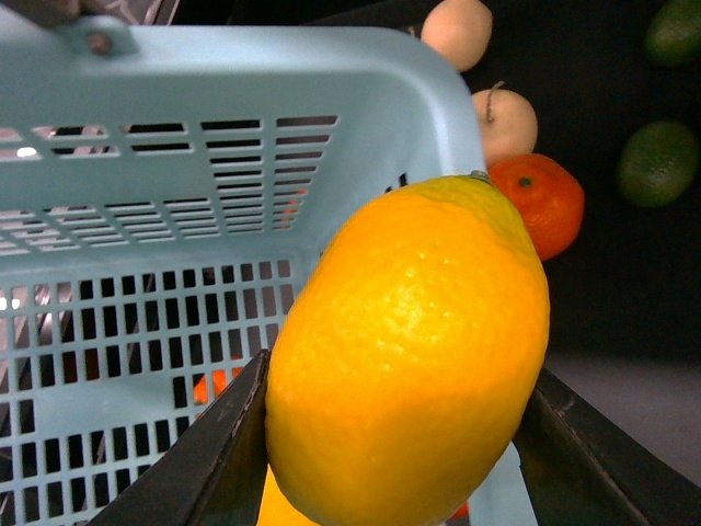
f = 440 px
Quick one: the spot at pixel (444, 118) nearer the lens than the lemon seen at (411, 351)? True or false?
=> false
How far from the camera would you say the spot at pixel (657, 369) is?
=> 34.7 centimeters
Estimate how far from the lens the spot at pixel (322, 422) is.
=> 7.2 centimeters
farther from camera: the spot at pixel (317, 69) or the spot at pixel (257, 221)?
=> the spot at pixel (257, 221)
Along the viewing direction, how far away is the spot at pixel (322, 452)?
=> 7.3 centimeters
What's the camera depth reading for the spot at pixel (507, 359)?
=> 7.2 centimeters
